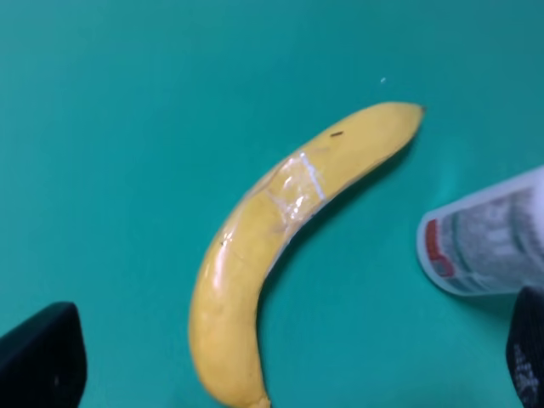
Along its own axes, the gripper should go toward the banana located at <342, 153> by 3.0 cm to the right and 0.0 cm up.
To be level with the banana located at <342, 153>, the gripper must still advance 14.3 cm.
